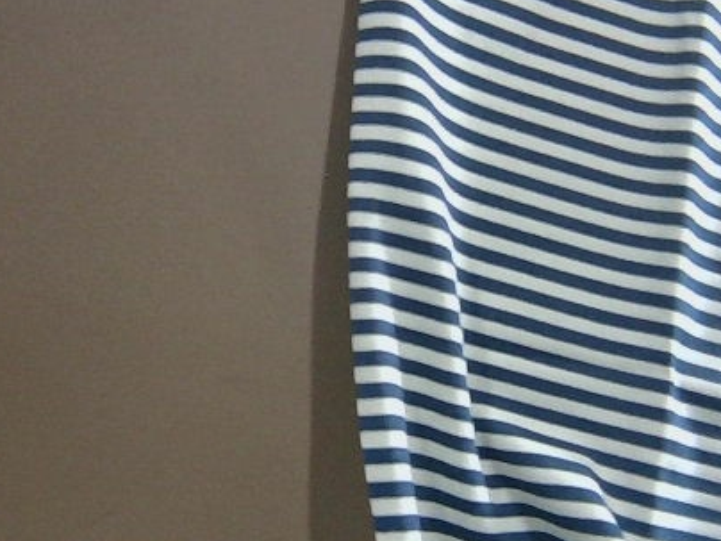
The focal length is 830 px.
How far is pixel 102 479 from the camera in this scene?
0.174 meters

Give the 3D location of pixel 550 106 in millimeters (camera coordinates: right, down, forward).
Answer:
(46, -40, 200)

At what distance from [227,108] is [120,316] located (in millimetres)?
52

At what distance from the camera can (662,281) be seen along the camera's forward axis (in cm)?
19.8

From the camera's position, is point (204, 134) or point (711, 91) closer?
point (204, 134)

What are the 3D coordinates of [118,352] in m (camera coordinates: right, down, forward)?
(-0.052, 0.018, 0.177)

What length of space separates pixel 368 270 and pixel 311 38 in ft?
0.181

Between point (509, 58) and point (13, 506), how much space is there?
0.150m

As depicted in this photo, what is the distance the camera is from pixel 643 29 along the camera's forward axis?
20.6cm

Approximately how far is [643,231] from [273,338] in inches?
3.59

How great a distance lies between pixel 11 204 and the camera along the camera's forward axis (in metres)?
0.177

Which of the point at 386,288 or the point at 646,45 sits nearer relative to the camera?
the point at 386,288

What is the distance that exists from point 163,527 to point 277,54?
0.106 m

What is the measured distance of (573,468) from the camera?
0.609 feet

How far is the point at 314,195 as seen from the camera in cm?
18.6

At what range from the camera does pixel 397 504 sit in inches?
6.76

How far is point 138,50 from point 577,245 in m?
0.110

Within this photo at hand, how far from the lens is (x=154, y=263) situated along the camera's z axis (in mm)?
180

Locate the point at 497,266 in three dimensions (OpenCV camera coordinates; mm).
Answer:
(32, -1, 193)

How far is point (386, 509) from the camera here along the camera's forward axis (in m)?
0.171
